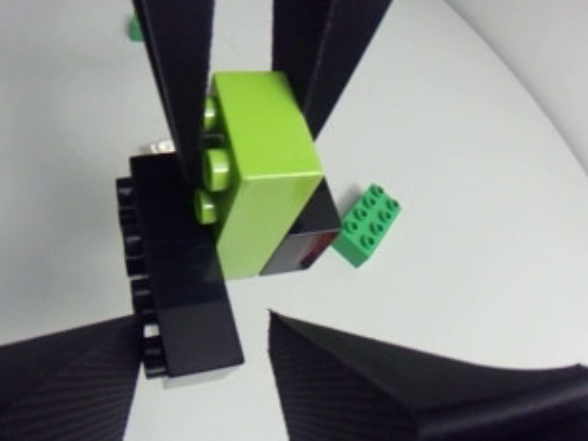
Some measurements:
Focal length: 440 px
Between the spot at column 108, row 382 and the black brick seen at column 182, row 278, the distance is 35 mm.
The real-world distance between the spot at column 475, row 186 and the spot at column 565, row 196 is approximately 216 mm.
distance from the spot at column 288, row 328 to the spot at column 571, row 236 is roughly 539 mm
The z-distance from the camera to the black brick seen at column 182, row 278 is 101 mm.
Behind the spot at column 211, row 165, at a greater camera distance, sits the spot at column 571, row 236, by 395 mm.
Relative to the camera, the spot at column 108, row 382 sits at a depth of 71 mm.
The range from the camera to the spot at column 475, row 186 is 439 mm.
